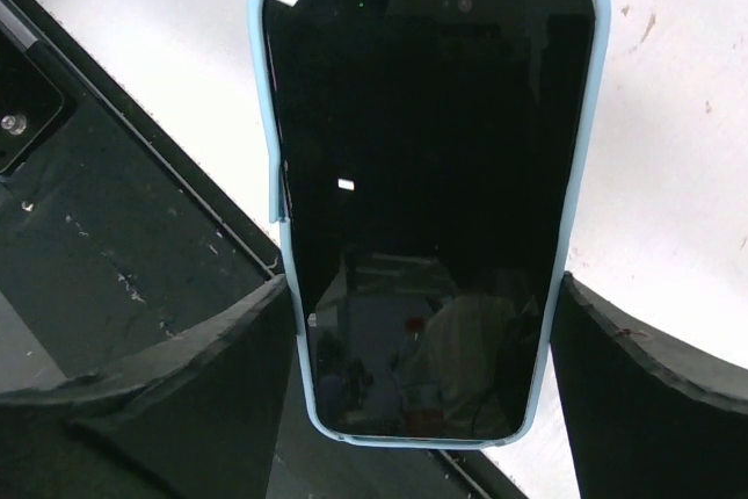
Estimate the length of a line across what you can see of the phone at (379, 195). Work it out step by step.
Actual span ≈ 7.3 cm
Edges: (271, 193), (575, 201)
Span in pixels = sqrt((575 - 271)^2 + (201 - 193)^2) = 304 px
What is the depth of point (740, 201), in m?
0.254
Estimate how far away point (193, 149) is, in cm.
30.9
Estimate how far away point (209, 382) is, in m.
0.084
